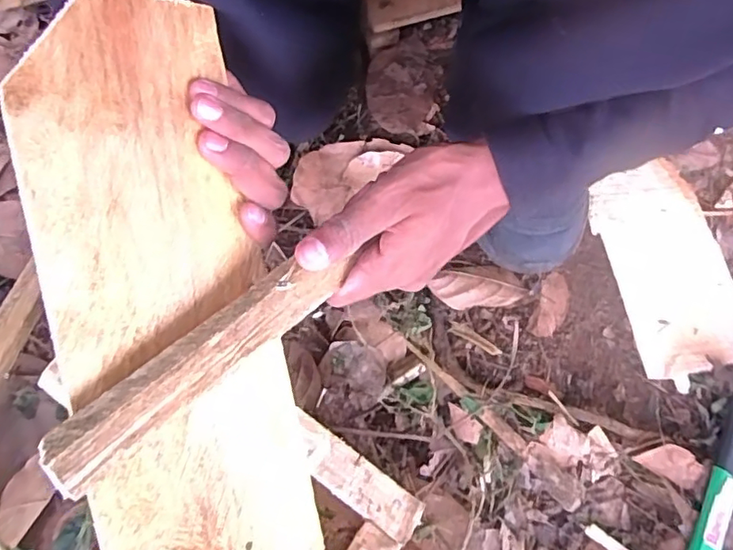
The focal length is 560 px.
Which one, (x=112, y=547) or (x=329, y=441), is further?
(x=329, y=441)

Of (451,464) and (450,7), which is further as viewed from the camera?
(450,7)

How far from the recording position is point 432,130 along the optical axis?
0.517m

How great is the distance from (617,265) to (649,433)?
13.9cm

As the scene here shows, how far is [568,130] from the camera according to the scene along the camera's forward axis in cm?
28.4

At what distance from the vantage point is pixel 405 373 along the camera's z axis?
18.32 inches

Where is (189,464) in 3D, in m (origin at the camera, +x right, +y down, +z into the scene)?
(-0.084, 0.088, 0.283)

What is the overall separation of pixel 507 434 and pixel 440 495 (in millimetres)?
69

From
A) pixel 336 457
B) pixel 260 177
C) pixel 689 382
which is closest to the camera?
pixel 260 177

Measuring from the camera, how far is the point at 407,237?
293mm

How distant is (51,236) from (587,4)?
0.231m

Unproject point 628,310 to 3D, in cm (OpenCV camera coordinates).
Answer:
(22.6, 2.9, 48.7)

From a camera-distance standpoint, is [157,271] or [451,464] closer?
[157,271]

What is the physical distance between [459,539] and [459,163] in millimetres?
281

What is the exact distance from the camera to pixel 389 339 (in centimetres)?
47.2

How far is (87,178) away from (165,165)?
1.47 inches

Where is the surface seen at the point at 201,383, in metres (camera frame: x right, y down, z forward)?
(-0.074, 0.047, 0.261)

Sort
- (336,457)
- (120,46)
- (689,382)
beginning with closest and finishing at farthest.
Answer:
1. (120,46)
2. (336,457)
3. (689,382)

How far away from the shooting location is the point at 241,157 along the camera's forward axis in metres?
0.285

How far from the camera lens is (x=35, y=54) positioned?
22.1cm

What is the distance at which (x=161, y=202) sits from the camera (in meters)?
0.266

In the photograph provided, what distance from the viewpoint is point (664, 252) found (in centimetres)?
49.3

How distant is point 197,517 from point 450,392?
0.232 meters
